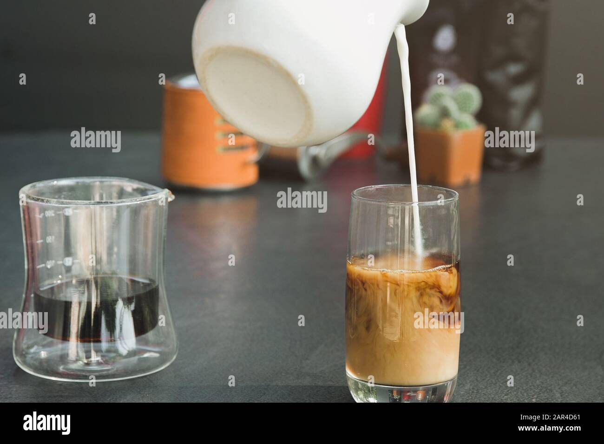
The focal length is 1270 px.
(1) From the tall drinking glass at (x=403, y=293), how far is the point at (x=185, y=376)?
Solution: 0.144 meters
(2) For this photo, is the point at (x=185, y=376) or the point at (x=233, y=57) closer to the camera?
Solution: the point at (x=233, y=57)
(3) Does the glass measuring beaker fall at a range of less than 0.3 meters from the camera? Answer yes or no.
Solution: no
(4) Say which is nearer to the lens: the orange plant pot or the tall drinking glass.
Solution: the tall drinking glass
